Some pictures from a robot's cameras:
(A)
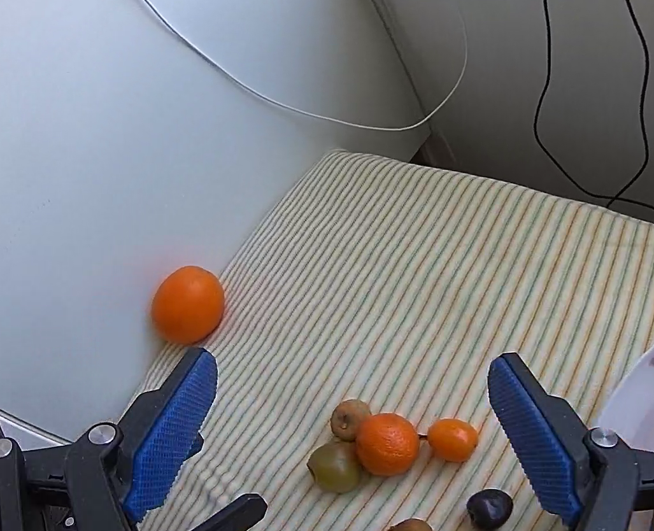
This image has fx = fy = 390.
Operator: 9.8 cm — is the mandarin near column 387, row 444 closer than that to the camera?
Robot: no
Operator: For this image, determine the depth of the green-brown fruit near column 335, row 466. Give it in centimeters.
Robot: 21.3
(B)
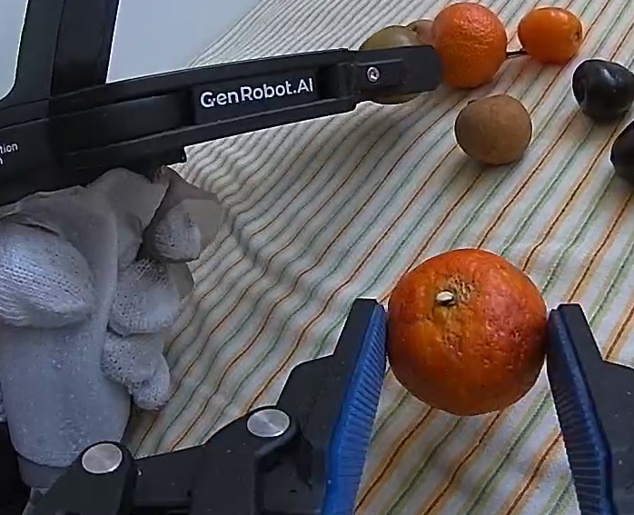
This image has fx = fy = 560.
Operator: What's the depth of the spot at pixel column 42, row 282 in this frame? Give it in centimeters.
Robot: 15.4
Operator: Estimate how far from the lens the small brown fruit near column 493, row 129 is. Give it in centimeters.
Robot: 18.6
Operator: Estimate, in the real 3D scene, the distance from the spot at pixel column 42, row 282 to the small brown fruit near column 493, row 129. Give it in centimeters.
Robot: 15.8
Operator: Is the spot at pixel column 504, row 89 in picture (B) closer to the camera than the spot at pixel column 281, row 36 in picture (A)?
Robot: yes
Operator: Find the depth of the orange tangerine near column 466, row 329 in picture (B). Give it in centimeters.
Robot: 11.3
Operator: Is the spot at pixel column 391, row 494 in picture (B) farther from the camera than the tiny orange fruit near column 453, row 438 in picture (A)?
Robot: no
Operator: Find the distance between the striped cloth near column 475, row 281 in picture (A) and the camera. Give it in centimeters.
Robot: 26.6
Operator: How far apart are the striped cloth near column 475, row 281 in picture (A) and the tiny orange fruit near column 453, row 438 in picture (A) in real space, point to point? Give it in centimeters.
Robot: 11.5
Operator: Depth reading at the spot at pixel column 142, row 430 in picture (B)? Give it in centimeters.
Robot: 21.6
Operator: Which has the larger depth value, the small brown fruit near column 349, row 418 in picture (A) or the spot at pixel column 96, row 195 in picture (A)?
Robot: spot at pixel column 96, row 195 in picture (A)
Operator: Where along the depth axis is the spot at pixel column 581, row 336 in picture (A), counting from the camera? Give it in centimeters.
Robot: 20.7
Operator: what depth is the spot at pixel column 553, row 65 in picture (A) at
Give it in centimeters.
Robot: 29.8
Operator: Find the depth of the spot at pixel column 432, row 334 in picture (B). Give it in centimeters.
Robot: 11.5
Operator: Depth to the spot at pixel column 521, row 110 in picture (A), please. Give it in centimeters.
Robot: 37.4
